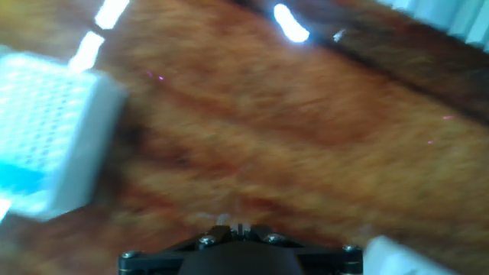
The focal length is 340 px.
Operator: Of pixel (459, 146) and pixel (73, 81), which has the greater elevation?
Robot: Pixel (73, 81)
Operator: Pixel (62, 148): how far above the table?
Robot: 5.8 cm
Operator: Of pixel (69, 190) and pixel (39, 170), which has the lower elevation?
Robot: Pixel (69, 190)
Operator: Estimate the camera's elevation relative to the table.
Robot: 33.5 cm
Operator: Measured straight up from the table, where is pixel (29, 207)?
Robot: 5.9 cm
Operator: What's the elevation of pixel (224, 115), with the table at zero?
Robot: 0.0 cm
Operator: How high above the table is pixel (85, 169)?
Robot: 2.2 cm
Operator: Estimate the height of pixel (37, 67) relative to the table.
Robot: 5.6 cm
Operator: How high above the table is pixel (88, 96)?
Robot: 5.6 cm
